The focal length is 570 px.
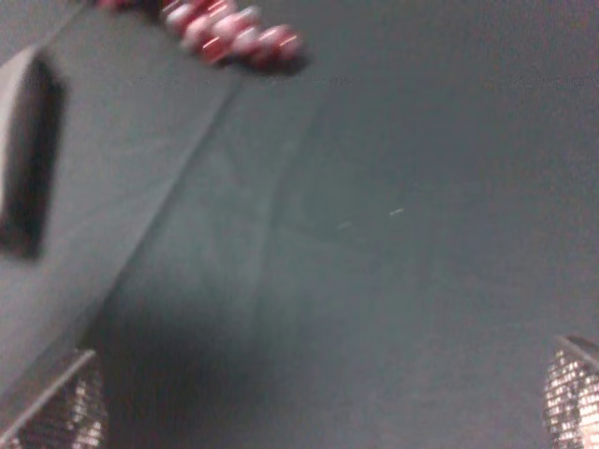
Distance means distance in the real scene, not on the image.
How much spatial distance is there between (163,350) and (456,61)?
34.1 centimetres

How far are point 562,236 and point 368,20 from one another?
26.9cm

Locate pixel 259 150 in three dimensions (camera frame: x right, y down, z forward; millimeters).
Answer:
(-34, -61, 460)

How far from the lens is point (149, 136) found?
47.5 cm

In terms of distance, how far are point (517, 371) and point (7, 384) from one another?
32.1 centimetres

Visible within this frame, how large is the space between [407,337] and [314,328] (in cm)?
6.0

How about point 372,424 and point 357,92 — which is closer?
point 372,424

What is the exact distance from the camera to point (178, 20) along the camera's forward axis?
511mm

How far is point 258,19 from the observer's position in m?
0.55

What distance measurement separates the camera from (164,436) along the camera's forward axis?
34.4cm

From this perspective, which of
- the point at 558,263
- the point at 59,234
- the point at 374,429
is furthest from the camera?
the point at 59,234

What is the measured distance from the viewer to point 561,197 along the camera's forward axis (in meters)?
0.42

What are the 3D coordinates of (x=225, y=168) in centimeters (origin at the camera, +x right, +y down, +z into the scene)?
(-6.1, -4.5, 45.2)

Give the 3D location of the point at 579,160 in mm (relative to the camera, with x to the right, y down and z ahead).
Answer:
(209, -49, 433)

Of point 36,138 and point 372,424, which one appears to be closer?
point 372,424

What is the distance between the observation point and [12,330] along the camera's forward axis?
388 millimetres

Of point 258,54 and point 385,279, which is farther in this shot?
point 258,54

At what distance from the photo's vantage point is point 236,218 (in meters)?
0.42

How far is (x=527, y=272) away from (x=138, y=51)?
387mm

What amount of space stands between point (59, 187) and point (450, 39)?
1.169ft

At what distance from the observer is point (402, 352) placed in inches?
14.22

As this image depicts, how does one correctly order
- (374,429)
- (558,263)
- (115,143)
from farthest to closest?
1. (115,143)
2. (558,263)
3. (374,429)

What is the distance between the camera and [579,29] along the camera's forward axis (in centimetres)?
51.0
